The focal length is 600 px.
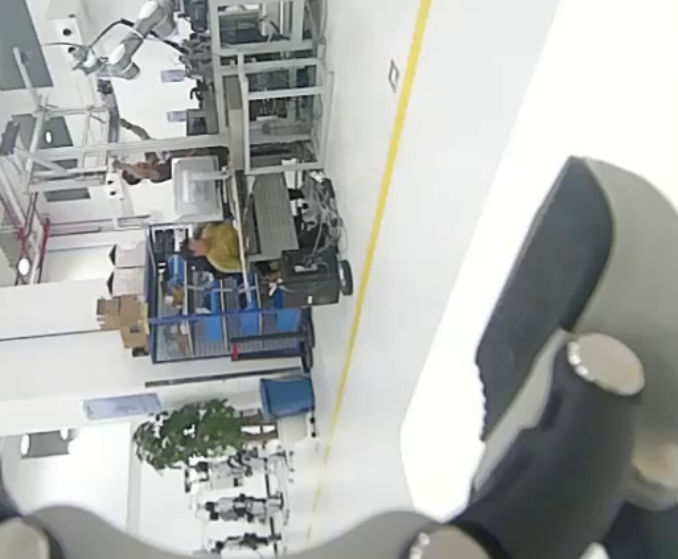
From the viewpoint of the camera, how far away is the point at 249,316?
214.48 inches

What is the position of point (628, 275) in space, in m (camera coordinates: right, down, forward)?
(0.037, -0.002, 0.088)

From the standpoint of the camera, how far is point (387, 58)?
2753 mm

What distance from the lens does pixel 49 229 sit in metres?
6.744

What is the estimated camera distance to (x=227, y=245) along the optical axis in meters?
4.663

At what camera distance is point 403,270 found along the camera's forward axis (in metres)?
3.039

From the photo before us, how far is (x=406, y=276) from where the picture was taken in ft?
9.899

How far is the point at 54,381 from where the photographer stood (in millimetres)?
5410

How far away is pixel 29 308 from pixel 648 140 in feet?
20.259

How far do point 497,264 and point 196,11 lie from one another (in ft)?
12.677

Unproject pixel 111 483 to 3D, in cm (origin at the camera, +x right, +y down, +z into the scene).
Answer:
(-273.8, 230.8, 715.2)

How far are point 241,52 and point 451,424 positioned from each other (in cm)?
366.0

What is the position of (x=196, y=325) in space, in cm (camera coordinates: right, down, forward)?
(-134.4, 37.1, 541.1)

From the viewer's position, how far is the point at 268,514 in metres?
7.188

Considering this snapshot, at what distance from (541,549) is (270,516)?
7.598 m

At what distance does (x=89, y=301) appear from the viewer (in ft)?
18.337

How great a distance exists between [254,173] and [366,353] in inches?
62.13
